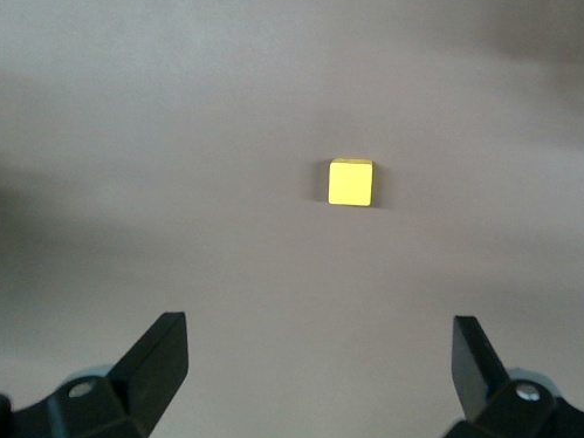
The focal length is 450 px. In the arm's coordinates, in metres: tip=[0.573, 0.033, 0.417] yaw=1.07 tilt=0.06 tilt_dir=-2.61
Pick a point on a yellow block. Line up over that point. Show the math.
Yellow block: at (349, 183)
Spot straight below the gripper: (358, 186)
Offset right in the image ≈ -0.011 m
Offset up in the image ≈ 0.003 m
Image right, in the arm's axes = (cos(yaw), sin(yaw)) = (cos(1.07), sin(1.07)) = (0.480, 0.877)
Image up, in the arm's axes = (-sin(yaw), cos(yaw)) = (-0.877, 0.480)
Move = offset right × image right + offset up × image up = -0.011 × (0.480, 0.877) + 0.003 × (-0.877, 0.480) = (-0.008, -0.008) m
New position = tip + move = (0.573, 0.033) + (-0.008, -0.008) = (0.565, 0.025) m
Length of the move = √((-0.008)² + (-0.008)²) = 0.011 m
Already lined up (within 0.02 m)? 0.011 < 0.02, so yes
